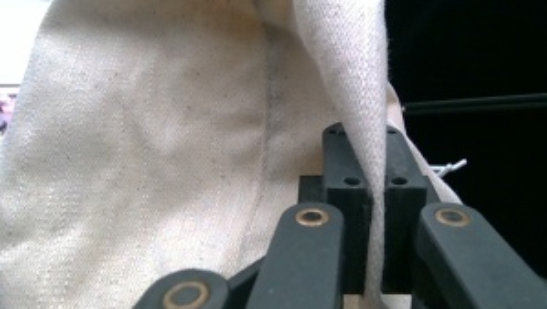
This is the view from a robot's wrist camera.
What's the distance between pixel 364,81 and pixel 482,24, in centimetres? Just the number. 106.3
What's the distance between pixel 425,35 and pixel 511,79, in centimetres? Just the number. 25.5
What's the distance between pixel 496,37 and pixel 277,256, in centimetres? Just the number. 110.0
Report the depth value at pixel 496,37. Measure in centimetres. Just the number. 94.7
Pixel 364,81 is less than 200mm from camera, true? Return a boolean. true
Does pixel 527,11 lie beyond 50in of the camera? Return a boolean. false
